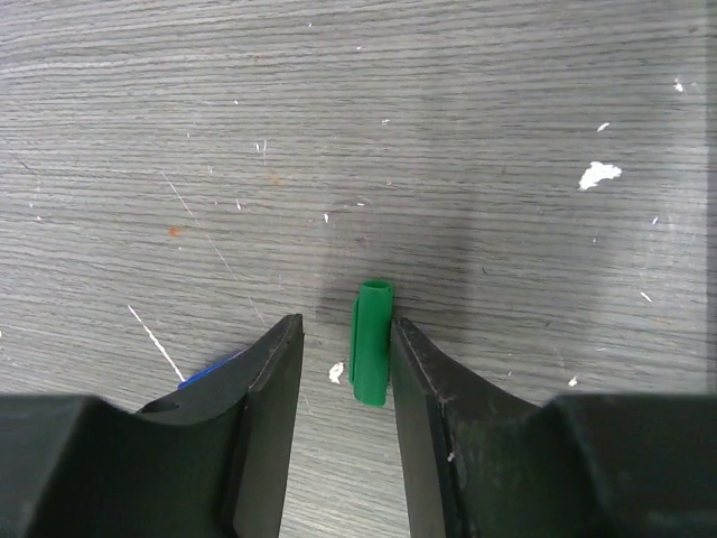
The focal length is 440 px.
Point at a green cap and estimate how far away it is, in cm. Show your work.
Position in the image: (372, 307)
Edges: (366, 404), (374, 280)
Size in pixels = √((374 − 366)² + (404 − 280)²) = 124 px
Actual size ≈ 4.3 cm
Distance from the camera = focal length × actual size ÷ size in pixels = 440 × 4.3 ÷ 124 = 15.3 cm
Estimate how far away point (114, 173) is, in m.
0.176
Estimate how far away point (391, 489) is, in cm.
16.7
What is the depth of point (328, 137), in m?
0.144
